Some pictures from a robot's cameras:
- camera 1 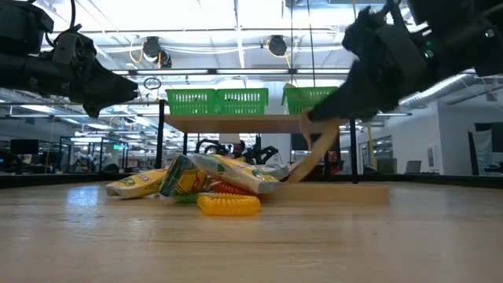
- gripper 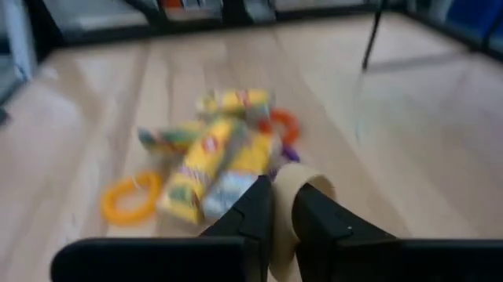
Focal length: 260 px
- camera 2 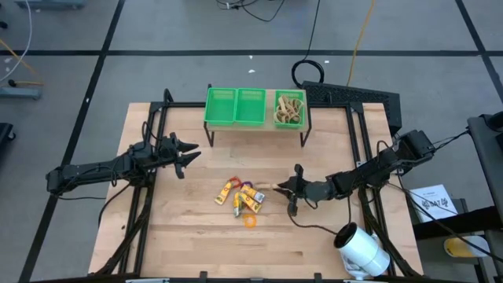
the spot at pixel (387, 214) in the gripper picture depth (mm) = 207
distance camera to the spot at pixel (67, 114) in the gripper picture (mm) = 334
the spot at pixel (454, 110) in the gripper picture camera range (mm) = 307
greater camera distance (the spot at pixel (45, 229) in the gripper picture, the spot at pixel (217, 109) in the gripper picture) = spot at pixel (217, 109) in the gripper picture
